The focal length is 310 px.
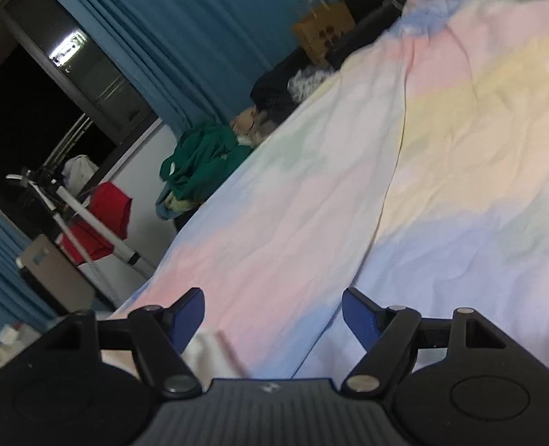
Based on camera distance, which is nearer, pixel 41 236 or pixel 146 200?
pixel 41 236

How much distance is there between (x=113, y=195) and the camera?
1.256m

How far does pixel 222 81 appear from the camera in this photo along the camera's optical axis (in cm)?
152.9

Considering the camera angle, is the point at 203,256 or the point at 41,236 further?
the point at 41,236

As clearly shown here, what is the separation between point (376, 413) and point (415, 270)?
0.199 meters

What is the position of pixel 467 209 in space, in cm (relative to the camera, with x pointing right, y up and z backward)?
(16.6, 1.2, -23.4)

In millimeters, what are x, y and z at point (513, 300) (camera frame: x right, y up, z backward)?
(160, -52, -161)

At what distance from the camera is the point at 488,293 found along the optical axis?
177mm

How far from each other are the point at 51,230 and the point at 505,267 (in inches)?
78.40

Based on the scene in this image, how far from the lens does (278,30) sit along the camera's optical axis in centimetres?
154.4

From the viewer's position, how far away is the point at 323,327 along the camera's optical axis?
0.787ft

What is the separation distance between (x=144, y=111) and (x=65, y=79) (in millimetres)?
567

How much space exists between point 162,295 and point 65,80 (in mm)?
1717

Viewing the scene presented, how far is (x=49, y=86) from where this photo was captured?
1427 mm

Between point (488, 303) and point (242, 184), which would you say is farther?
point (242, 184)

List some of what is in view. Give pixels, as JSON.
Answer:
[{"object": "pastel bed cover", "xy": [456, 168]}]

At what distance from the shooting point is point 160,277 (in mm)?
496

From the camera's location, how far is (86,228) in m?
1.165
